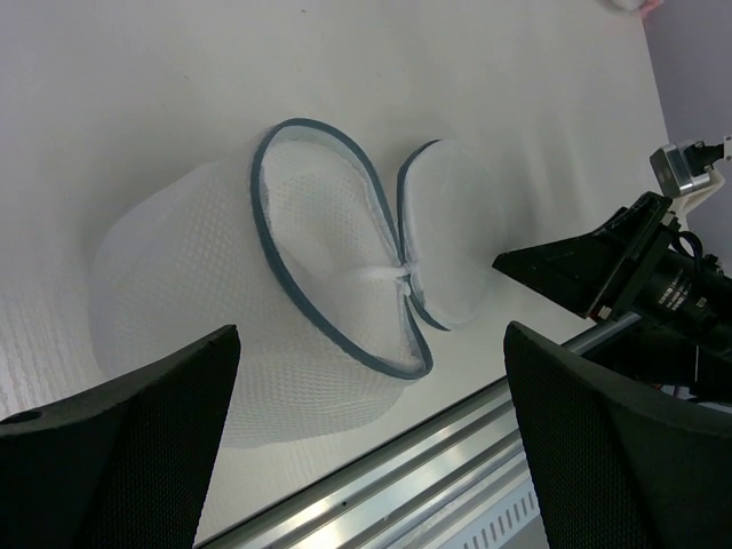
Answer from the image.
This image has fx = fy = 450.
Q1. I want to know how far the spot at x=559, y=278 is from the camera. Measure in cm.
A1. 34

Q2. Estimate the camera's range to the spot at x=158, y=112. Measure in cm.
A2. 29

Q3. Work out how far the spot at x=490, y=252 is from the camera's viewpoint. Measure in cm.
A3. 43

Q4. Could you estimate how far the spot at x=160, y=508 is from the camera in cm?
A4. 9

Q5. Does the spot at x=333, y=82 sit beyond the 50 cm mark from the camera? Write 1 for yes and 0 for no.
A5. 0

Q6. Do you think the spot at x=297, y=78 or the spot at x=42, y=41 is closer to the camera?
A6. spot at x=42, y=41

